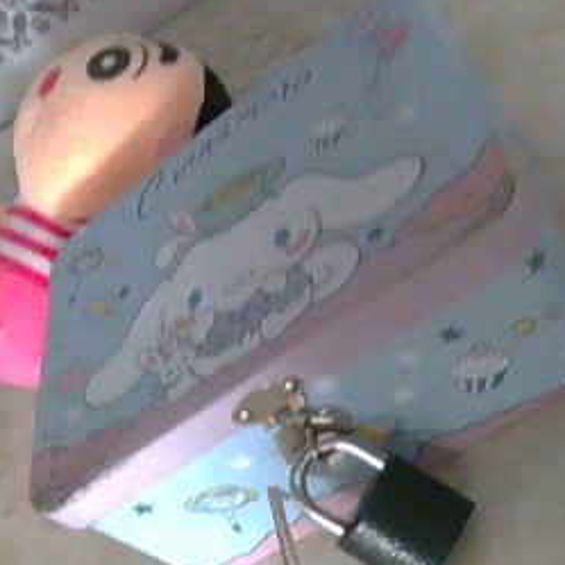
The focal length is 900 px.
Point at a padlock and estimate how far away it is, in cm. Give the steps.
Position in the image: (409, 518)
Opposite edges: (345, 550), (404, 458)
Apparent size = sqrt((404 - 345)^2 + (550 - 458)^2) = 109 px
Physical size: about 3.1 cm
Distance from the camera = focal length * physical size / apparent size = 900 * 3.1 / 109 = 25.6 cm
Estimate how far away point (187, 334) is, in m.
0.27
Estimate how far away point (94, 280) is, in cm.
32.1
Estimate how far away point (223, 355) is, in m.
0.25
